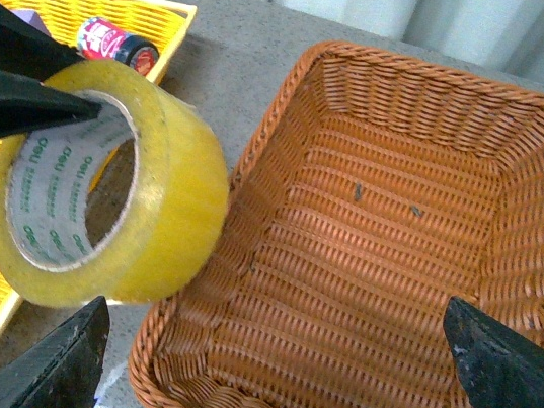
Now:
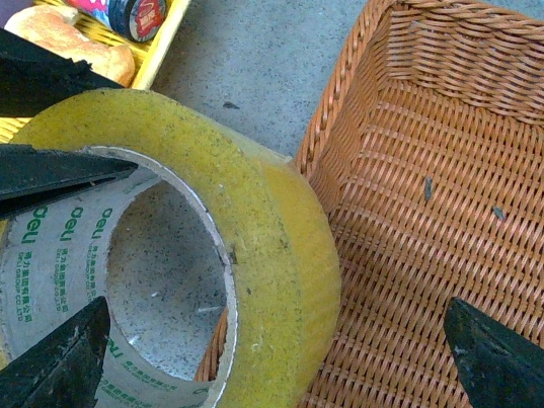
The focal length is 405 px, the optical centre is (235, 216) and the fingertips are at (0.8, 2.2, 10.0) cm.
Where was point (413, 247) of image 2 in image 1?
[344, 237]
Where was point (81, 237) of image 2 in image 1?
[69, 172]
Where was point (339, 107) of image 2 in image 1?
[277, 123]
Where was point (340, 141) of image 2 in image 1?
[283, 151]
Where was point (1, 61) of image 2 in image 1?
[30, 43]
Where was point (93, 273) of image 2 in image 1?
[75, 202]
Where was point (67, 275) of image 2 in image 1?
[56, 195]
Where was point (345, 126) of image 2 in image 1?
[287, 139]
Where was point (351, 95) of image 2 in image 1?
[290, 117]
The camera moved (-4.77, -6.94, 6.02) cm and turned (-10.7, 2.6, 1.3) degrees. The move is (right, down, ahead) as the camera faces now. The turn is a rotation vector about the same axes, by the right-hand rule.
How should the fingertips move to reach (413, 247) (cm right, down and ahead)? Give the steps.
Same point in image 1: (344, 237)
Lens distortion: small
With the camera's turn undone = (344, 237) rotated by (10.7, -2.6, -1.3) degrees = (325, 159)
Disparity in x = 325 - 413 = -88 px
Pixels from centre = 325 - 235 = 90 px
Depth = (focal length * move right - pixels from centre * move ahead) / disparity = (405 * (-4.77) - 90 * 6.02) / (-88) = (-1931.85 - 541.8) / (-88) = -2473.65 / (-88) = 28.1 cm
Right of the camera: about 12.5 cm
Down from the camera: about 2.2 cm
From the fingertips = (right, down, depth) - fingertips = (12.5, 2.2, 28.1) - (0.8, 2.2, 10.0) = (11.7, 0.0, 18.1) cm
Is that point where the fingertips would close? no
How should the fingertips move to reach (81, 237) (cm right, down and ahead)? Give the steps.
Same point in image 1: (69, 172)
Lens distortion: small
With the camera's turn undone = (69, 172) rotated by (10.7, -2.6, -1.3) degrees = (38, 95)
Disparity in y = 95 - 237 = -142 px
Pixels from centre = 95 - 216 = -121 px
Depth = (focal length * move down - pixels from centre * move ahead) / disparity = (405 * (-6.94) - (-121) * 6.02) / (-142) = (-2810.7 - (-728.42)) / (-142) = -2082.28 / (-142) = 14.7 cm
Right of the camera = (x - centre x) * depth / focal length = (81 - 235) * 14.7 / 405 = -5.6 cm
Down from the camera = (y - centre y) * depth / focal length = (237 - 216) * 14.7 / 405 = 0.8 cm
From the fingertips = (right, down, depth) - fingertips = (-5.6, 0.8, 14.7) - (0.8, 2.2, 10.0) = (-6.4, -1.4, 4.7) cm
Is that point where the fingertips would close? no
